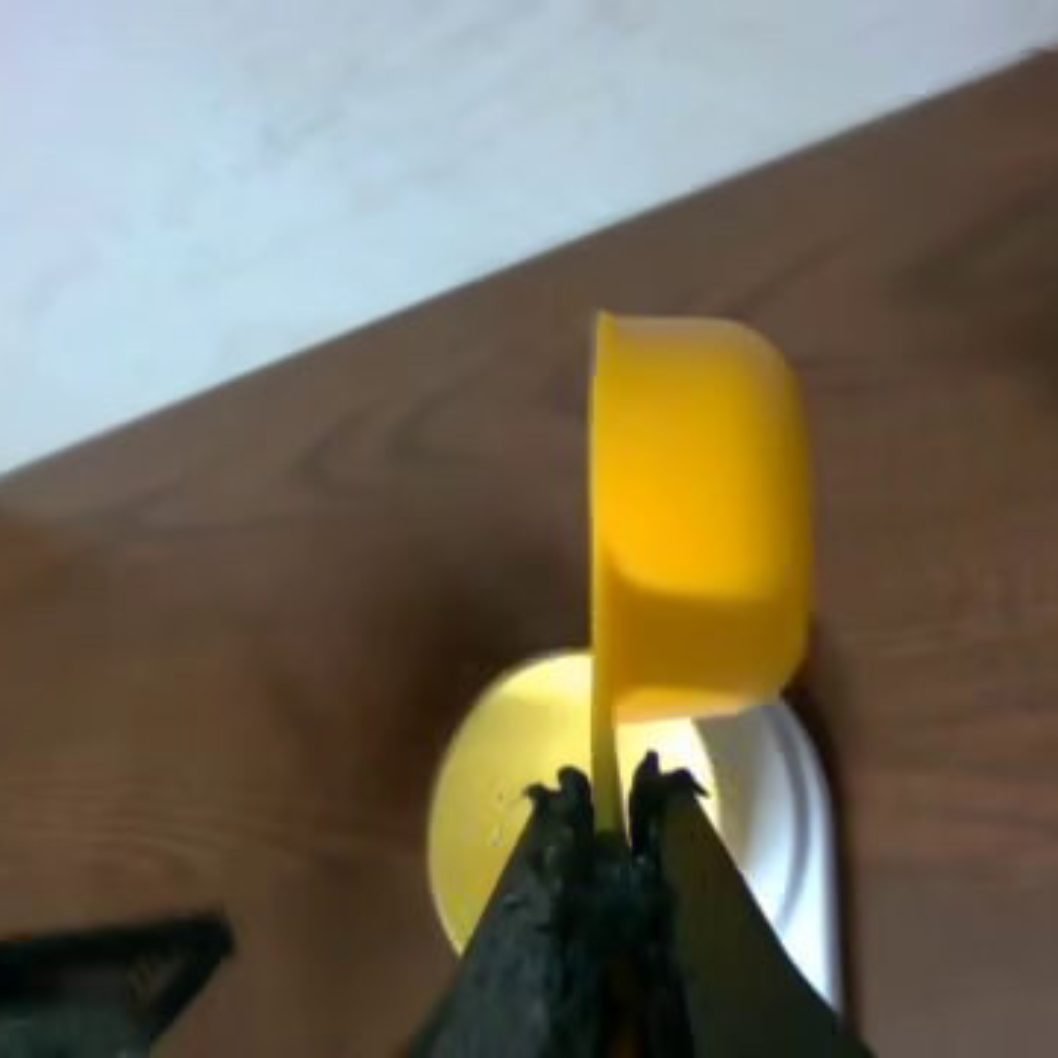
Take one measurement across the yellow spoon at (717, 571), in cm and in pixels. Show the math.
Real size ≈ 2.5 cm
Opposite edges: (592, 571), (809, 571)
Size in the image = 809 - 592 = 217 px
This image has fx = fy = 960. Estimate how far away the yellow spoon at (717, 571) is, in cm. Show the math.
Distance = focal length × real size / size in the image = 960 × 2.5 / 217 = 11.1 cm
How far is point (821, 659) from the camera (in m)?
0.385
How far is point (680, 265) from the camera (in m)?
0.507
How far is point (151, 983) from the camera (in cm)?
29.9
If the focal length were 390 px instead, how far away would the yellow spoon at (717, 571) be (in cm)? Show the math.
Distance = focal length × real size / size in the image = 390 × 2.5 / 217 = 4.5 cm
